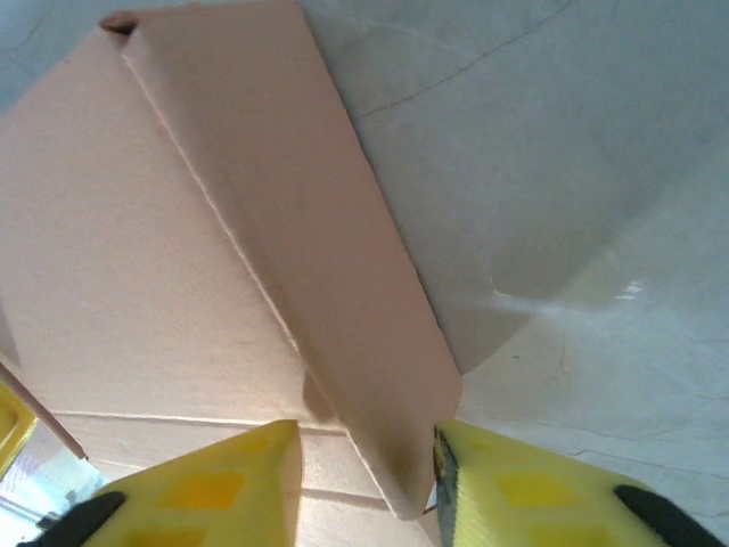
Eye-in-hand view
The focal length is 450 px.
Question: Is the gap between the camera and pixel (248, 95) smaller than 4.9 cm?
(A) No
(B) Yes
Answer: A

